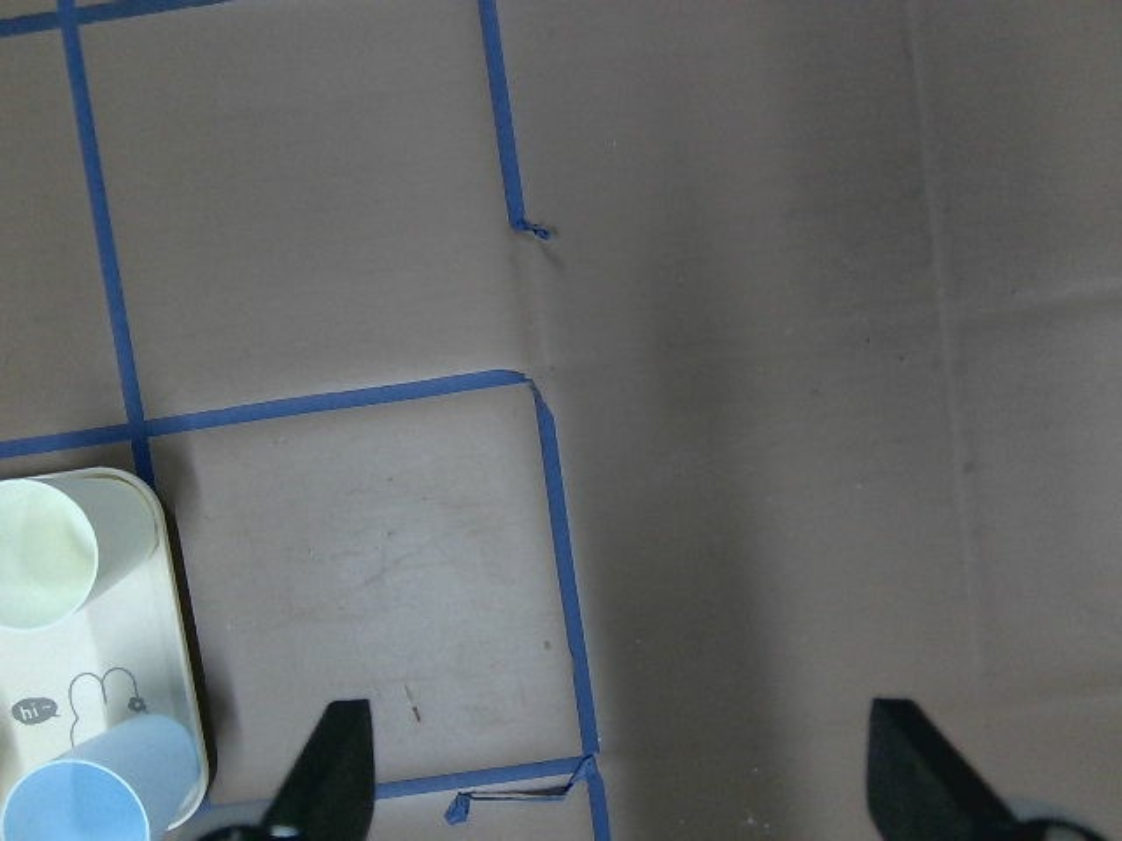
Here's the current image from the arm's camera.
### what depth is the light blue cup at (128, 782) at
413 mm

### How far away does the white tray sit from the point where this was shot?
489 mm

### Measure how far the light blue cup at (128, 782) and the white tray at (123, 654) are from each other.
98 mm

